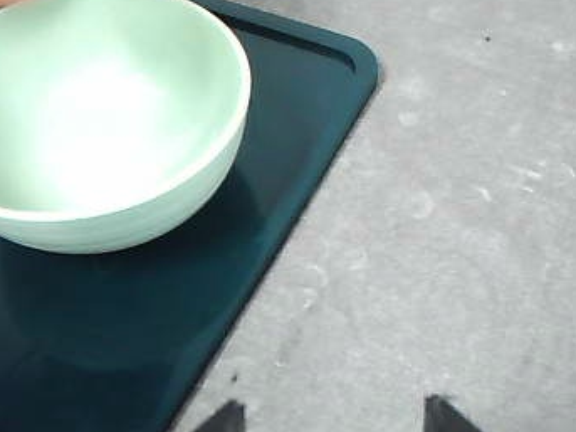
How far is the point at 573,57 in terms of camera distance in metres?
0.40

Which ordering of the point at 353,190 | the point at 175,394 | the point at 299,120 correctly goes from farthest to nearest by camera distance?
1. the point at 299,120
2. the point at 353,190
3. the point at 175,394

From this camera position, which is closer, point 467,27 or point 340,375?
point 340,375

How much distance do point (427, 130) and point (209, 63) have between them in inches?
4.47

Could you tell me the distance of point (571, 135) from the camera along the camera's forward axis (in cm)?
37.0

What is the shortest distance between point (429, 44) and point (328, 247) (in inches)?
5.76

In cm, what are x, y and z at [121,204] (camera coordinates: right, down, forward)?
(-6.0, -0.4, 27.9)

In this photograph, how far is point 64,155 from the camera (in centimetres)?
35.4

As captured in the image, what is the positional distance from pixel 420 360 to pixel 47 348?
148 mm

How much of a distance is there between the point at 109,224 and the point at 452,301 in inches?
5.59

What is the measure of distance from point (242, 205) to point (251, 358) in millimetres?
76

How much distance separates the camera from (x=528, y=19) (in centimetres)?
42.4

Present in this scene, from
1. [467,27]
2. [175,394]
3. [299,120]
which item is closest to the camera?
[175,394]

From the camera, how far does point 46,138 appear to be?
13.88 inches

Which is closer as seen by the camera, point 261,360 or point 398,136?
point 261,360

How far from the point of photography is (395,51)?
0.41 m

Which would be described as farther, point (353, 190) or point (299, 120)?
point (299, 120)

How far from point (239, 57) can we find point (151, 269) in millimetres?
96

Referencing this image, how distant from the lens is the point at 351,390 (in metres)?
0.29

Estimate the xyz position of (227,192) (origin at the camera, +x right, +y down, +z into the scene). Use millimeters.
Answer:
(-28, -11, 352)

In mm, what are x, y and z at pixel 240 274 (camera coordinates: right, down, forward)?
(-20, 25, 322)

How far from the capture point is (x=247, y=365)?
301 millimetres

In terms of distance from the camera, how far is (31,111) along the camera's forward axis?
351mm
